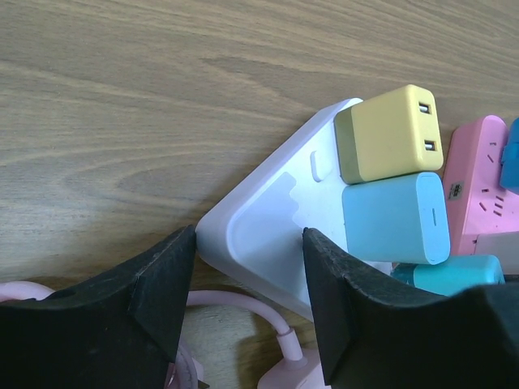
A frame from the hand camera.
If you cut the photo vertically between the yellow adapter near column 388, row 134 and the long pink power strip near column 482, row 207, would the long pink power strip near column 482, row 207 be on the right-hand piece?
[a] yes [b] no
Answer:
a
If the yellow adapter near column 388, row 134 slides left in the image, does the sideways gap between it and the long pink power strip near column 482, row 207 get smaller?
[a] no [b] yes
Answer:
a
A shout from the camera bounces off each object. Which of the plug near column 303, row 373 or the long pink power strip near column 482, row 207 sends its echo back slower?
[a] the long pink power strip [b] the plug
Answer:
a
If the lens is focused on the yellow adapter near column 388, row 134, should I tell the photographer to turn the focus farther or nearer to sharpen the long pink power strip near column 482, row 207?
[a] farther [b] nearer
Answer:
a
